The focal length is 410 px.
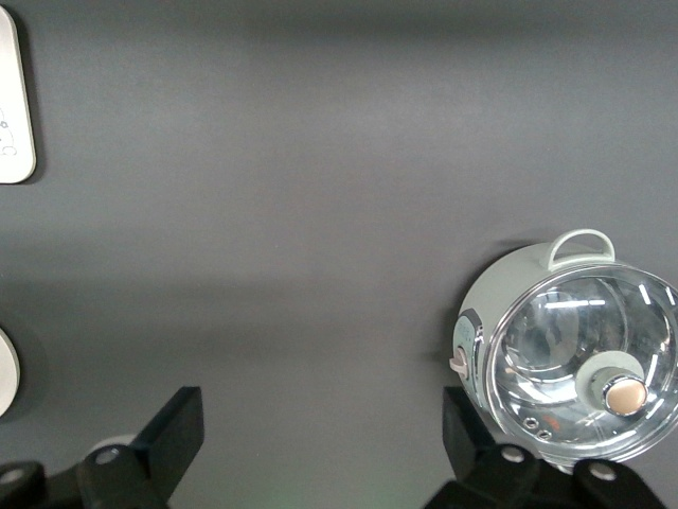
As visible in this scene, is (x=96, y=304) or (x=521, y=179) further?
(x=96, y=304)

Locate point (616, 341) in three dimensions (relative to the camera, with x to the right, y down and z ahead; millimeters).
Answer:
(352, 110, 521)

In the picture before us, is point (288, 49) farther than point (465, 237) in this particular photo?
No

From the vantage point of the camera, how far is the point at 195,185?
0.547 metres

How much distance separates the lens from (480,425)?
121mm

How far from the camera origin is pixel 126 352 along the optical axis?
1.959ft

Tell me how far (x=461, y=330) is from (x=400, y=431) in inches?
8.10

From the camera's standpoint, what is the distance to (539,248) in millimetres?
510

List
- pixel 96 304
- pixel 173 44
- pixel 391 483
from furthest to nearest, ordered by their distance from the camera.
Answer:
pixel 391 483 → pixel 96 304 → pixel 173 44

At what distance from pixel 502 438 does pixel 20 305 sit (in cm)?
73.7

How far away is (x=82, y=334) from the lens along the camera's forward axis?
592 millimetres

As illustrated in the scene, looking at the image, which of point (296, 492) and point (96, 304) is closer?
point (96, 304)

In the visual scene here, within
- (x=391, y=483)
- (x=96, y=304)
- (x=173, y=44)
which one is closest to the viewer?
(x=173, y=44)

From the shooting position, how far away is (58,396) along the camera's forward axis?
2.008 ft

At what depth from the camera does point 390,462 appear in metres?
0.631

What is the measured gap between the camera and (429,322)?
0.585 metres

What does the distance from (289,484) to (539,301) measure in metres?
0.466

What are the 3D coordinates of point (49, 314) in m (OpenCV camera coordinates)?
(-0.422, 0.084, 0.586)

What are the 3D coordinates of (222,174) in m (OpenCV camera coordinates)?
(-0.158, -0.109, 0.544)

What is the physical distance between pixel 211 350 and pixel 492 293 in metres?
0.396

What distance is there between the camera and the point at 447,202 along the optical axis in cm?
54.9

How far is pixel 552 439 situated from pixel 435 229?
0.284m

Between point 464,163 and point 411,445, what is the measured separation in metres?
0.424
